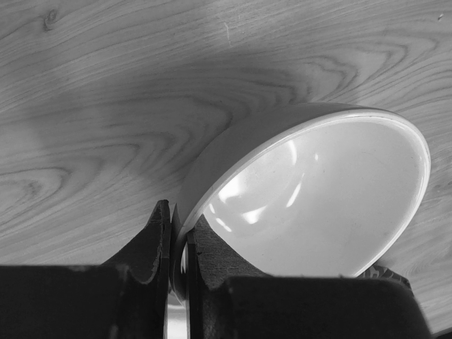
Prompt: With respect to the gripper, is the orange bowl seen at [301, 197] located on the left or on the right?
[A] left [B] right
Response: B

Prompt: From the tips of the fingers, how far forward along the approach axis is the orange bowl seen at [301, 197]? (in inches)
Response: 0.7 inches

